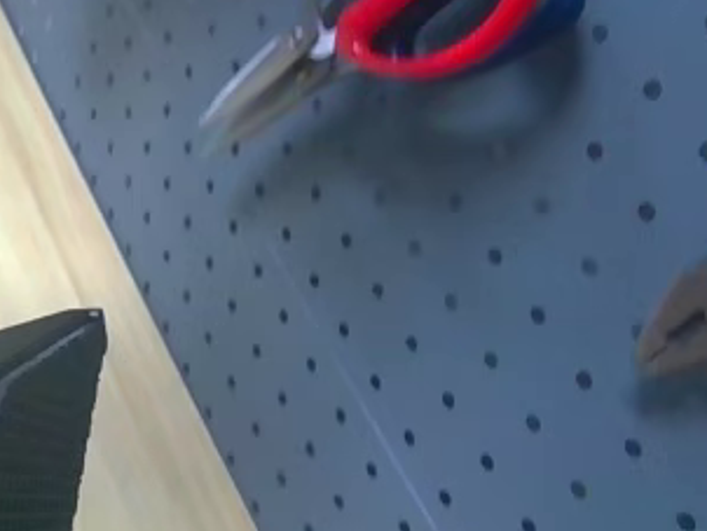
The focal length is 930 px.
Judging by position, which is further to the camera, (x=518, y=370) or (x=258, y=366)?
(x=258, y=366)

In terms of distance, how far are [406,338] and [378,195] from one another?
51 mm

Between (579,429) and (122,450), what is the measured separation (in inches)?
7.93

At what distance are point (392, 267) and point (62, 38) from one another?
10.32 inches

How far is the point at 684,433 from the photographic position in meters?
0.254

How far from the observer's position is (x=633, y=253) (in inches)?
10.17

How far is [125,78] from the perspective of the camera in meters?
0.441

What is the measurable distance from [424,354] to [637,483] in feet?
0.269

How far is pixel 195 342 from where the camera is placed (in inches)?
16.02

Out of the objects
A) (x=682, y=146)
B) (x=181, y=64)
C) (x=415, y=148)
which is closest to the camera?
(x=682, y=146)

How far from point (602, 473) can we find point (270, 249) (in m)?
0.157

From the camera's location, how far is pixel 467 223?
11.73 inches

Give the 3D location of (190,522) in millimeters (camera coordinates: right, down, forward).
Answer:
(-68, 108, 383)

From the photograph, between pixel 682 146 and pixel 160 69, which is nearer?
pixel 682 146

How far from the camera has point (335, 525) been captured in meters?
0.352

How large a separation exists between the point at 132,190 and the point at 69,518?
36.4 centimetres

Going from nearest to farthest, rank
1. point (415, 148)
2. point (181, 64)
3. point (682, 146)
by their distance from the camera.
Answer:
1. point (682, 146)
2. point (415, 148)
3. point (181, 64)

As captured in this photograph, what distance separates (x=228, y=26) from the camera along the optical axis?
37.8cm

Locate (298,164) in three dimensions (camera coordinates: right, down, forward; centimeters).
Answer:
(-2.1, -3.9, 35.4)

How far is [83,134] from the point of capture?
0.472 m

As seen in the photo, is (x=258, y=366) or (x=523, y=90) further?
(x=258, y=366)

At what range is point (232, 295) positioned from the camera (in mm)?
383

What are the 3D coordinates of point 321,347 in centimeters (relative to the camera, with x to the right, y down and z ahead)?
(-1.2, 3.1, 34.9)
